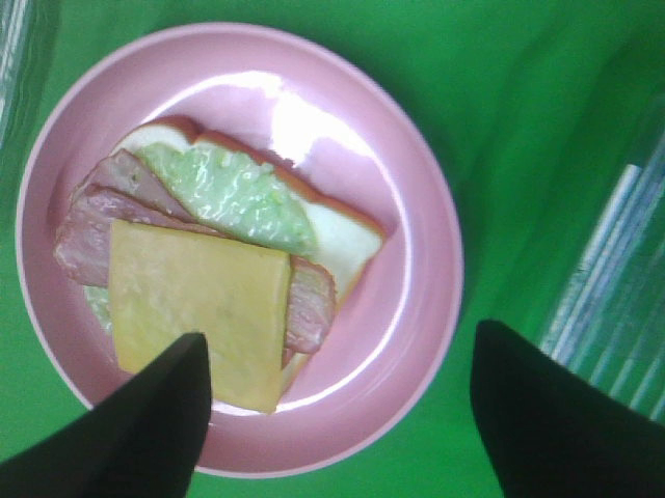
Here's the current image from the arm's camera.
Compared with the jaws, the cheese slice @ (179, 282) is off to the left.
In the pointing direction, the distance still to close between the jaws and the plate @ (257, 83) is 14.7 cm.
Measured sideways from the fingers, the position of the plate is 3.2 cm left.
